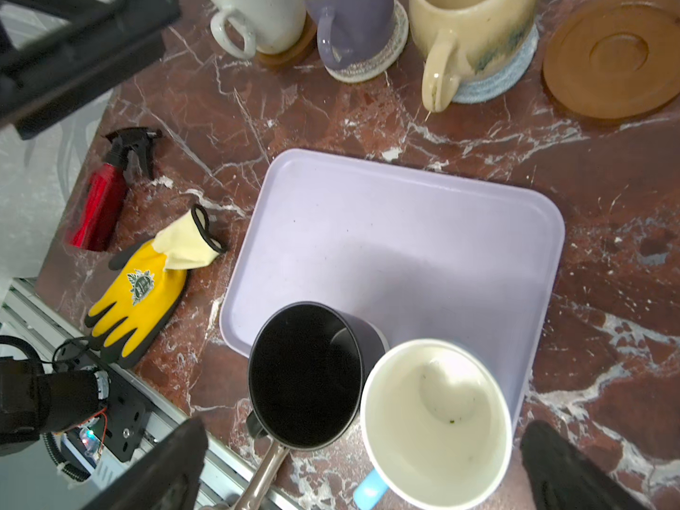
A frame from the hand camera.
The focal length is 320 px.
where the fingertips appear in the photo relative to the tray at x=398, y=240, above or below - Below.
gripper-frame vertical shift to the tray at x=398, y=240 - 1.8 in down.
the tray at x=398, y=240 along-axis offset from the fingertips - 8.7 in.
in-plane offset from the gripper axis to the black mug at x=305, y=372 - 1.7 in left / 4.8 in down.
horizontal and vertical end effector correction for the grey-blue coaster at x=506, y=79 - 5.6 in right / 3.4 in up.
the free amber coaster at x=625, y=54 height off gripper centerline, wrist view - 4.1 in up.
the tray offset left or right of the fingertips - 1.6 in right.
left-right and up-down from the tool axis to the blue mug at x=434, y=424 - 2.5 in right / 5.5 in down.
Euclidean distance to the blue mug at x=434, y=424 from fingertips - 7.4 in.
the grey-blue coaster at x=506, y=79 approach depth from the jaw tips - 10.7 in.
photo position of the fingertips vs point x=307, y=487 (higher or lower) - Higher.
